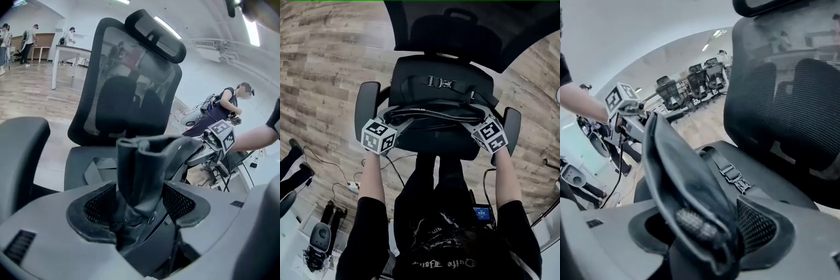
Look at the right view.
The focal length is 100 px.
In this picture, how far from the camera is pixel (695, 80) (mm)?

2138 mm

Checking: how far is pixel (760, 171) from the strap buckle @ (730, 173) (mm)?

96 mm

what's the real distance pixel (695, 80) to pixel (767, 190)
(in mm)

2473 mm

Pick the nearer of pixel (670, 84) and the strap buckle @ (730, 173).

the strap buckle @ (730, 173)

